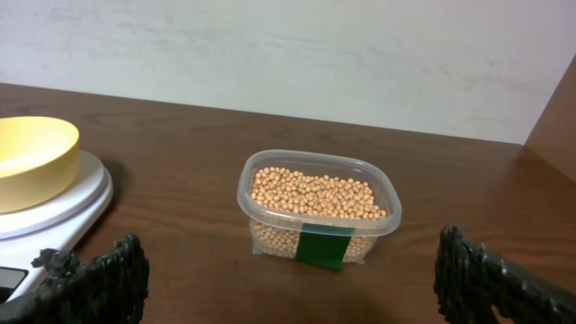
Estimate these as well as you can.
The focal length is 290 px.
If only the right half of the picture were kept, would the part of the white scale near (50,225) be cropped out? Yes.
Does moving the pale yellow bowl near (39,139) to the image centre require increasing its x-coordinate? Yes.
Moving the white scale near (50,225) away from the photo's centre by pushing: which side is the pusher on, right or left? Right.
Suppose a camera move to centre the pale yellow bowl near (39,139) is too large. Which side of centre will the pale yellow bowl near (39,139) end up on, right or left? Right.
